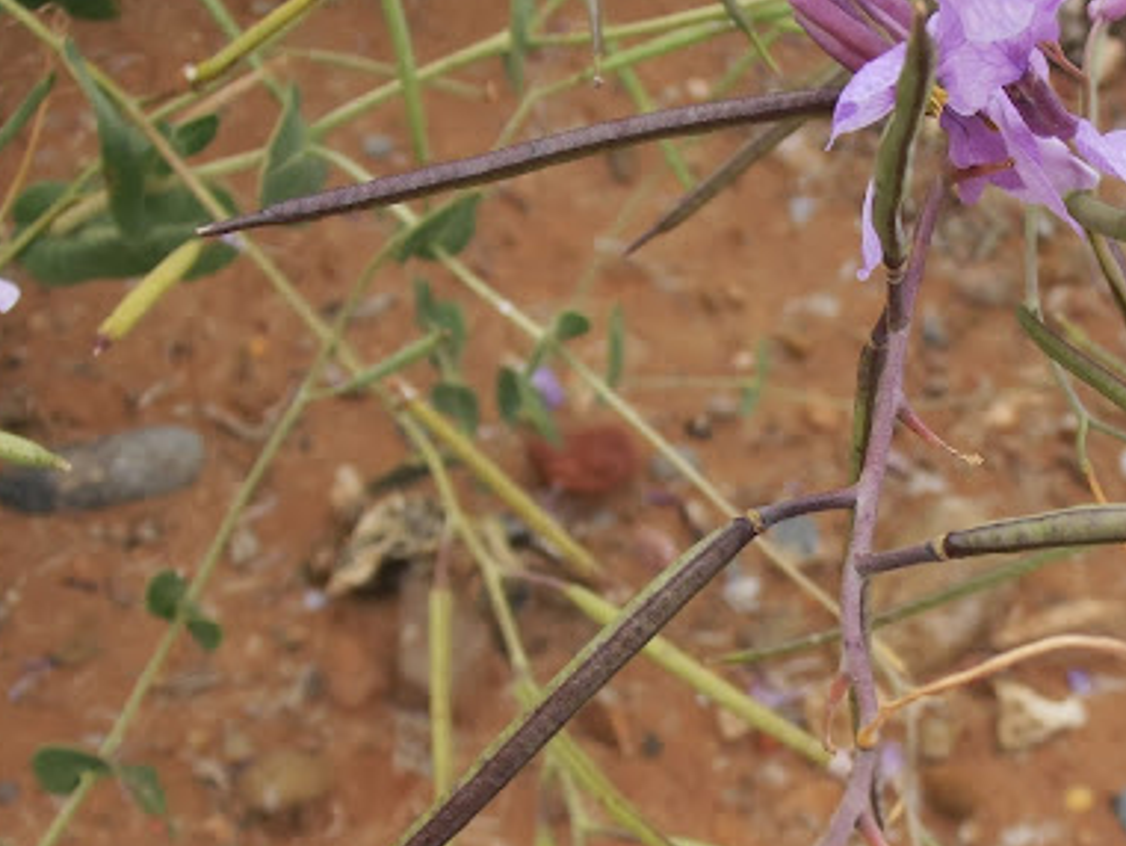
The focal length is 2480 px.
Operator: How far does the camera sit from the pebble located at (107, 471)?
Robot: 311 mm
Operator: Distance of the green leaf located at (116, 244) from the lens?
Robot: 260 mm
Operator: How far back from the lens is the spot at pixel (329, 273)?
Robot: 329 mm
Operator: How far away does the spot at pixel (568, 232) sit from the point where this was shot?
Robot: 345 mm
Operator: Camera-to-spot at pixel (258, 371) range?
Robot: 324 mm
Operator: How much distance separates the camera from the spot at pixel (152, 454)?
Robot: 314 mm
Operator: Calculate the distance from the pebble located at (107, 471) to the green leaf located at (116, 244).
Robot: 57 mm
